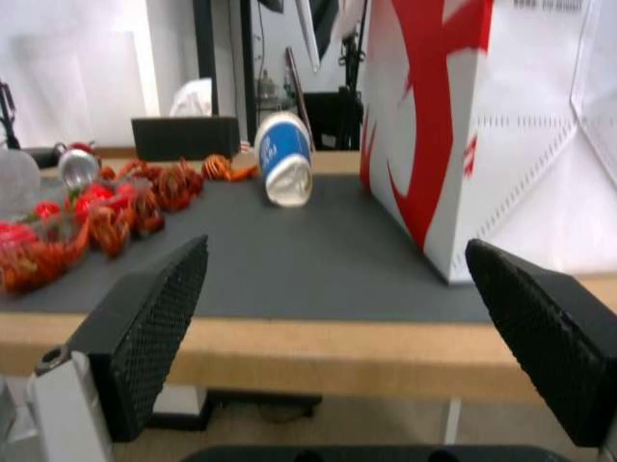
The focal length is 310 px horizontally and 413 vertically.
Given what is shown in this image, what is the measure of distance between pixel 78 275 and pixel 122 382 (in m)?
0.276

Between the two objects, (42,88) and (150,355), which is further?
(42,88)

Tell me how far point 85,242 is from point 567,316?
1.237 feet

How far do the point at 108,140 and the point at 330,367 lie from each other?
2.896ft

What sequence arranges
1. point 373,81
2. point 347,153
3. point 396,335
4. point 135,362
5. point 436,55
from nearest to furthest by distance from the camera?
point 135,362, point 396,335, point 436,55, point 373,81, point 347,153

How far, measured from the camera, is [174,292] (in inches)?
3.76

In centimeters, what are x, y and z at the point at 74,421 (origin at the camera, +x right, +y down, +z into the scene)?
(-4.6, 2.8, 6.1)

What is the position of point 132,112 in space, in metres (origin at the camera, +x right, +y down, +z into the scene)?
(-0.463, -0.234, 0.806)

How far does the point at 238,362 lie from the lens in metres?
0.193

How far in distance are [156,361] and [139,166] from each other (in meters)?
0.498

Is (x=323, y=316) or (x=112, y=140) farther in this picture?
(x=112, y=140)

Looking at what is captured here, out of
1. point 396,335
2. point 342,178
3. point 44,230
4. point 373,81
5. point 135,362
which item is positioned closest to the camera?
point 135,362

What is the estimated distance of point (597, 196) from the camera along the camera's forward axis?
24.1cm

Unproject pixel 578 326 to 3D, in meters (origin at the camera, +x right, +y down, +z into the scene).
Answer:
(0.065, 0.017, 0.075)

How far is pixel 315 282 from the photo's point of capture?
259 millimetres

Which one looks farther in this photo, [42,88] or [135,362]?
[42,88]

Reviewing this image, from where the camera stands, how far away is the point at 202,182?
20.76 inches

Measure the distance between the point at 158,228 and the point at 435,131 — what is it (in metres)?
0.316

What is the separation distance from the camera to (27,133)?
2.890 ft

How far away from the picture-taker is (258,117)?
1.793 metres

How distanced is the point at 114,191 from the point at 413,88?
15.18 inches

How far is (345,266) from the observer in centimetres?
28.0

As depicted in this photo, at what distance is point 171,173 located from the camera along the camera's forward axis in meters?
0.459
